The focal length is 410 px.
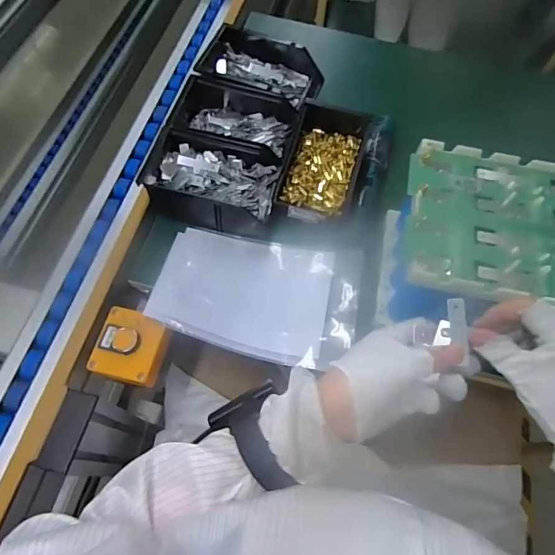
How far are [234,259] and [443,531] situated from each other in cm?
38.9

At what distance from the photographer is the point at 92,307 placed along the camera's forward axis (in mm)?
499

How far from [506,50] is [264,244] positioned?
136.2 cm

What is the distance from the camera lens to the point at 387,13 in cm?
151.1

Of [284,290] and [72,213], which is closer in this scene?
[284,290]

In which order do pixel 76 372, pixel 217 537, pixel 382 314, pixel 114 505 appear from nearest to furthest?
1. pixel 217 537
2. pixel 114 505
3. pixel 76 372
4. pixel 382 314

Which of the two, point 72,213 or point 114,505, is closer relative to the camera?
point 114,505

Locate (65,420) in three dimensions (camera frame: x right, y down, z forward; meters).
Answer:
(-0.225, 0.152, 0.438)

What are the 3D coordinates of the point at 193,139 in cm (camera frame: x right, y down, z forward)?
(-11.5, -18.9, 56.7)

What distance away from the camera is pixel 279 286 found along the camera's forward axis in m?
0.55

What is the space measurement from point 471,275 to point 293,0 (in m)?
1.44

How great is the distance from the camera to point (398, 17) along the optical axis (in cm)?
150.8

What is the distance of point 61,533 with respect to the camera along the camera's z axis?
0.28 meters

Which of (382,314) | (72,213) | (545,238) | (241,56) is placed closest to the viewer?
(545,238)

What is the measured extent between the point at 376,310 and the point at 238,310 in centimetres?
17.6

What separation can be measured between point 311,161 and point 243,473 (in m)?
0.43

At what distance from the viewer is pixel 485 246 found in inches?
16.69

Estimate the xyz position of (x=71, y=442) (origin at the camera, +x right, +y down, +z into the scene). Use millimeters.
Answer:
(-213, 171, 429)

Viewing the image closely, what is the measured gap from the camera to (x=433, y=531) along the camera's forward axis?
10.93 inches

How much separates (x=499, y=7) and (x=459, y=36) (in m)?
0.14

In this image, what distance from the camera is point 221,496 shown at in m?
0.31

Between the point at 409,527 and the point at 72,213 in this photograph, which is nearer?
the point at 409,527

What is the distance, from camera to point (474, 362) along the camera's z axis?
13.35 inches
